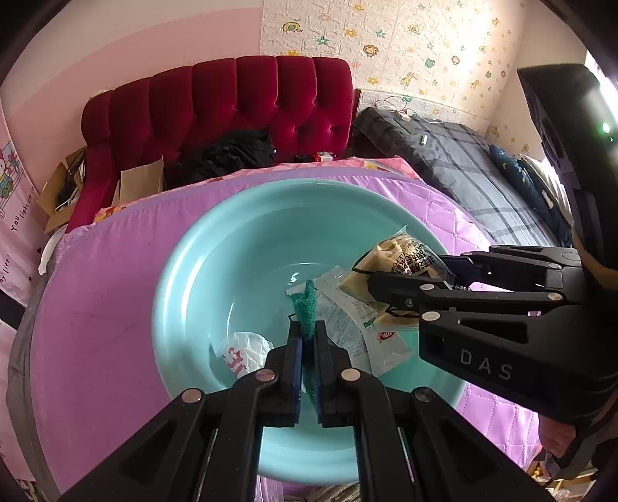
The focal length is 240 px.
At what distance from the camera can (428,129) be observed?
1.08 meters

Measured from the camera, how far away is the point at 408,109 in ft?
3.73

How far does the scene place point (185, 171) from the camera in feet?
2.41

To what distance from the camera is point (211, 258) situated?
0.21 m

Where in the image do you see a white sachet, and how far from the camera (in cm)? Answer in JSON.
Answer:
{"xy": [367, 331], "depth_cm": 21.8}

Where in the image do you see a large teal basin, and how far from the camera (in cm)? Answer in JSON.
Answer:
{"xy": [240, 247], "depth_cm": 23.8}

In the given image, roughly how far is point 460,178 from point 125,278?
4.044 ft

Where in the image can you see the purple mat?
(101,309)

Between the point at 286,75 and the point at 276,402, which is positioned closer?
the point at 276,402

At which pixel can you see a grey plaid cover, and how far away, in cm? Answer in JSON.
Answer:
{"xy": [463, 165], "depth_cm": 97.7}

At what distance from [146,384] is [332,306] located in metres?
0.22

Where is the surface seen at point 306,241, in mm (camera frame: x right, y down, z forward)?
(2, -30, 276)

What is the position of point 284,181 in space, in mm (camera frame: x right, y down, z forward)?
(-21, -90, 236)

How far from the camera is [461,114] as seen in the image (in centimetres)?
124.7

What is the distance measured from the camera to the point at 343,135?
1.04 meters

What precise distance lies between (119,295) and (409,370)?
0.35 m

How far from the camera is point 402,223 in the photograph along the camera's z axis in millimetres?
233

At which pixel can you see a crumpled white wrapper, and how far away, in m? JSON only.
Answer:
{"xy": [245, 351], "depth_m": 0.187}

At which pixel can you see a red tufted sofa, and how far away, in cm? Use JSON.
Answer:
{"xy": [231, 108], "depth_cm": 77.9}

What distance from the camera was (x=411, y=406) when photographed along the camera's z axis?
6.0cm

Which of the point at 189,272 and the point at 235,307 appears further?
the point at 235,307

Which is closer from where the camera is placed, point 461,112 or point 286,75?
point 286,75

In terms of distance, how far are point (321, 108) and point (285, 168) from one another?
72.3 centimetres
